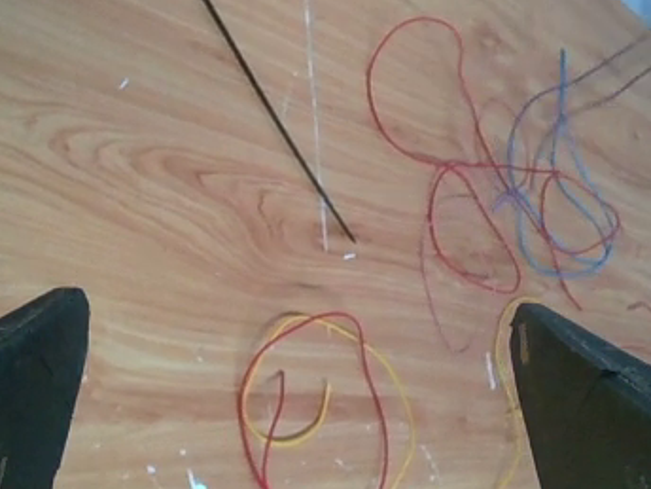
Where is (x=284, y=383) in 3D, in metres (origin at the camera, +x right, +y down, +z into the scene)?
(-0.021, 0.072, 0.386)

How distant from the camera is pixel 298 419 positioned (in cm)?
38.9

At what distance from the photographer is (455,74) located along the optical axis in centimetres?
54.4

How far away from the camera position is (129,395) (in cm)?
32.1

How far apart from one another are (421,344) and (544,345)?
0.345m

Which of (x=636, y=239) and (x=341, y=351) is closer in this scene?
(x=341, y=351)

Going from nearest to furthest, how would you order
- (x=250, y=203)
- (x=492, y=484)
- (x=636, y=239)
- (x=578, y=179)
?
(x=250, y=203), (x=492, y=484), (x=578, y=179), (x=636, y=239)

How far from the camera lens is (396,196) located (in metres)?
0.475

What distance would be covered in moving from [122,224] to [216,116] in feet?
0.270

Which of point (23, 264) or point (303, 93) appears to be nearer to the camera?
point (23, 264)

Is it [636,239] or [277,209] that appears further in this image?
[636,239]

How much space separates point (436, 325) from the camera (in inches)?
19.14

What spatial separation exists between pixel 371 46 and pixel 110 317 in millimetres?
257

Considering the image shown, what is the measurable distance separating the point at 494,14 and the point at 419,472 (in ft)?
1.199

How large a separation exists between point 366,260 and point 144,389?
0.166 meters

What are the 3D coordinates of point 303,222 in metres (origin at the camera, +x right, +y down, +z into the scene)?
(-0.012, -0.012, 0.411)

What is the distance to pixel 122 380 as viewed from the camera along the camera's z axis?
12.58 inches

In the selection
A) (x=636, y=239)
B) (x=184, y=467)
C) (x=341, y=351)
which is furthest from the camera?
(x=636, y=239)

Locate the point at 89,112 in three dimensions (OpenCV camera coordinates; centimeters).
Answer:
(-10.5, -5.9, 32.5)

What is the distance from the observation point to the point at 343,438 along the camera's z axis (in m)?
0.411

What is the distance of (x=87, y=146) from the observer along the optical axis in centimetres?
32.2

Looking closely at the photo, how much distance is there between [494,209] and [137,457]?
1.106 feet

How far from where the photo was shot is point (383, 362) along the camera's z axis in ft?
1.455
